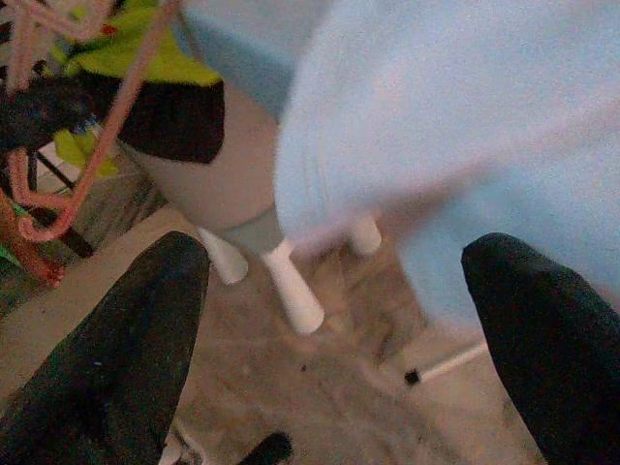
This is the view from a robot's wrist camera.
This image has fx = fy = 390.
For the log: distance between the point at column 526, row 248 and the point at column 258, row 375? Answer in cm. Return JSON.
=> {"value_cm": 87.0}
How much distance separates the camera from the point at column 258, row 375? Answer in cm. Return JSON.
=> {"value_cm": 87.9}
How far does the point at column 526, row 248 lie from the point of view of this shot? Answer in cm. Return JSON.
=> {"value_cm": 8.8}
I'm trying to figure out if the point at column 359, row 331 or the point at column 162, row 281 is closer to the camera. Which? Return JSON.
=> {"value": "point at column 162, row 281"}
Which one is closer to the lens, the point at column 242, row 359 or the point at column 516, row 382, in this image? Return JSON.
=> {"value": "point at column 516, row 382"}
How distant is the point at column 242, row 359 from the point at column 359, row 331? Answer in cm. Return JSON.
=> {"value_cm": 27.9}
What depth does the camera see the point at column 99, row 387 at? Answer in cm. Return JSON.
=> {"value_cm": 5.6}
